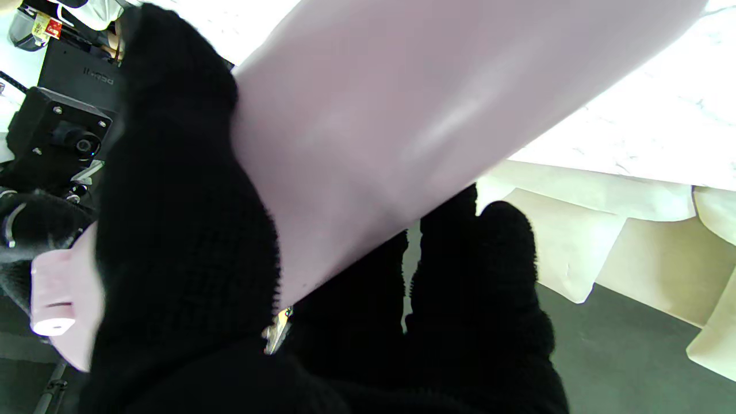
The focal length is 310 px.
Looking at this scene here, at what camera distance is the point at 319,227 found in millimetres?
92

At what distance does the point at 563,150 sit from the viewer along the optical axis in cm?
38.5

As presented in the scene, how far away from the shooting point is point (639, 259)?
446mm

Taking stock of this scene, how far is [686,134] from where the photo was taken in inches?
9.77

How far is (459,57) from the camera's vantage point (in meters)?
0.078

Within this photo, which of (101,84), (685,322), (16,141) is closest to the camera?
(16,141)

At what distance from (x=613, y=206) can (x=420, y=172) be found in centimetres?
53.8

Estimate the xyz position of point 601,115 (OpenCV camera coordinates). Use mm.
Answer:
(216, -94, 280)

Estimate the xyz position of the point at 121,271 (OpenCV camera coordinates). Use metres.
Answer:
(-0.039, 0.008, 0.051)

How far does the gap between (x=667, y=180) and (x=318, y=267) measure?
41.7 cm

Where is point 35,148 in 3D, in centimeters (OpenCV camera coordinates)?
(-18.9, -4.2, 17.9)

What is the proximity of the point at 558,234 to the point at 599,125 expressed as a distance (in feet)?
0.922

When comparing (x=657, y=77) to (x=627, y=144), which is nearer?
(x=657, y=77)

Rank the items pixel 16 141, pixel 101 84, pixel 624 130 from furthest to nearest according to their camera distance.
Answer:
pixel 101 84
pixel 624 130
pixel 16 141

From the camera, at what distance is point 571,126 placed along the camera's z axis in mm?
322

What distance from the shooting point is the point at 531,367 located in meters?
0.084

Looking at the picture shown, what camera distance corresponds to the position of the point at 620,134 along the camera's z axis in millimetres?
293

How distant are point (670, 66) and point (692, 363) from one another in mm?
396

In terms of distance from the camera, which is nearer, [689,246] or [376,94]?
[376,94]

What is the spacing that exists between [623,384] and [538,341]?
1.595ft

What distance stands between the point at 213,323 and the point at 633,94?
0.316 meters

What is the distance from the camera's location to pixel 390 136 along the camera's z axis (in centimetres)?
8.4
